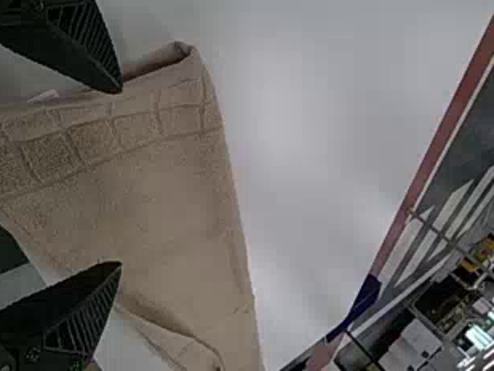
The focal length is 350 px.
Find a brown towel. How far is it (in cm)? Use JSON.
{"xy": [101, 171], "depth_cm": 25.0}
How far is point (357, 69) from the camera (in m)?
0.363
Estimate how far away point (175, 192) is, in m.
0.305
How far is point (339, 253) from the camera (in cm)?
67.2
